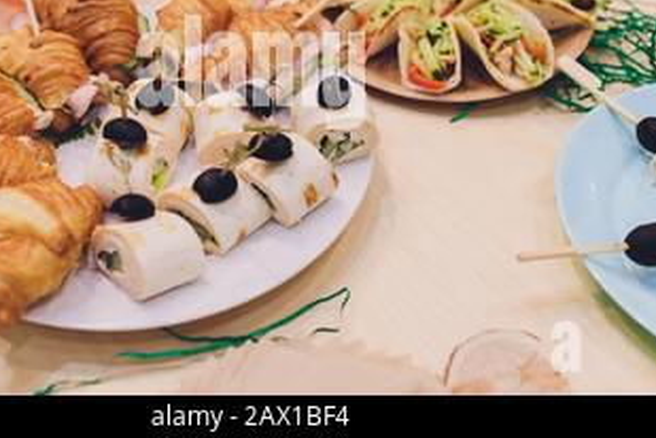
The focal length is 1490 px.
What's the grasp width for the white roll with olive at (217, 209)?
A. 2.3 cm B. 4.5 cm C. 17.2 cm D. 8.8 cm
B
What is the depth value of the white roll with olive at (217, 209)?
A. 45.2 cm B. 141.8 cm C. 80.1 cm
C
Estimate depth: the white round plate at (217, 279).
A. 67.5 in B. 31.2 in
B
